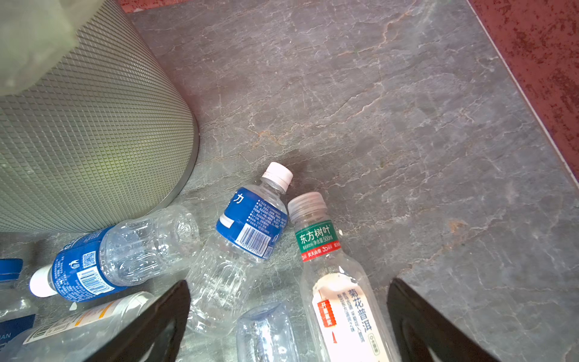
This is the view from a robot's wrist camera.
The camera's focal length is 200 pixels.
Sliding the white-capped blue-labelled bottle seen at column 250, row 225 away from the tea bottle seen at column 338, row 298? Push it left or right, as the camera sees it? Answer in JSON.
=> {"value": "left"}
If a bug swapped left and right in a detector, which object would it wrongly call the right one, the tea bottle seen at column 338, row 298 or the white-capped blue-labelled bottle seen at column 250, row 225? Answer in JSON.
=> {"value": "the white-capped blue-labelled bottle"}
If the photo were flipped upside down, which of the tea bottle seen at column 338, row 298 or the white-capped blue-labelled bottle seen at column 250, row 225 would end up nearer the bottom edge? Answer in JSON.
=> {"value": "the white-capped blue-labelled bottle"}
